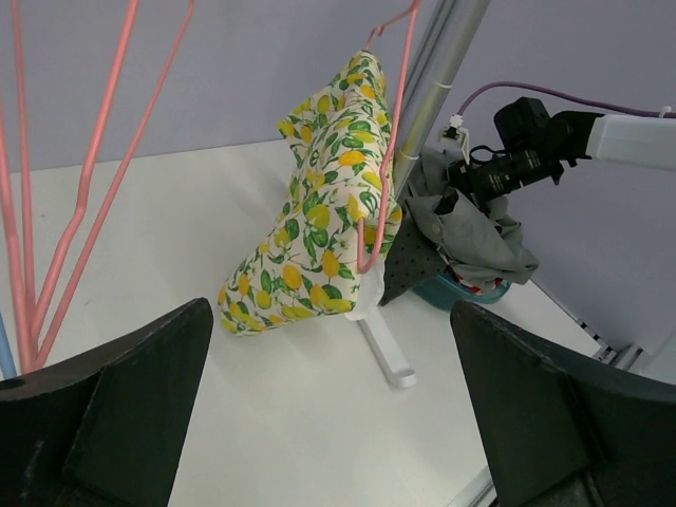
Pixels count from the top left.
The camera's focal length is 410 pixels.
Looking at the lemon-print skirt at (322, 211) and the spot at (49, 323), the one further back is the spot at (49, 323).
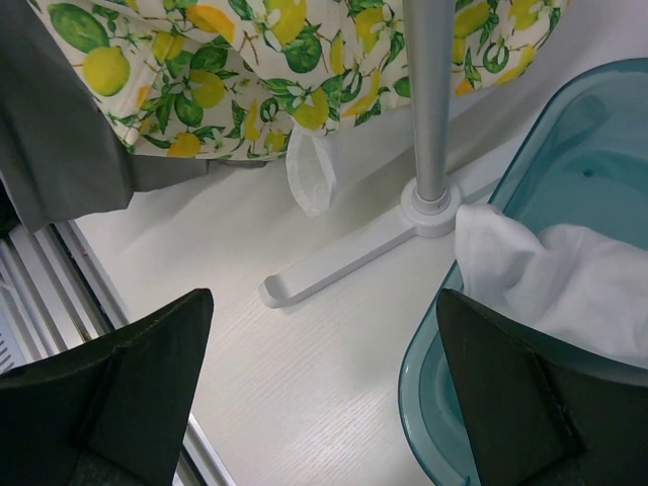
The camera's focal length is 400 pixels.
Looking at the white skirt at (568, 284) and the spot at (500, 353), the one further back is the white skirt at (568, 284).
